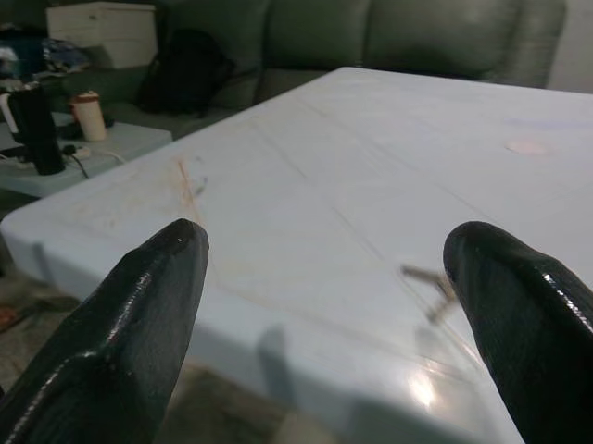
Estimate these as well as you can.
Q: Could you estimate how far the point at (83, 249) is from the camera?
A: It's 0.246 m away.
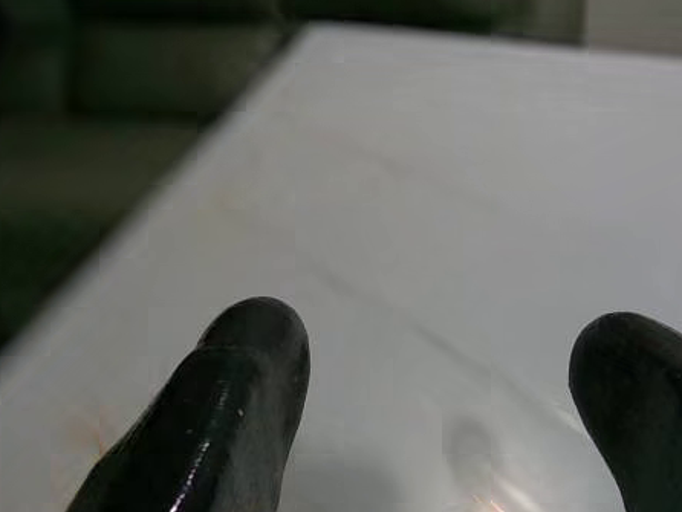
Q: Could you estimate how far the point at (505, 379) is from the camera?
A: It's 0.214 m away.
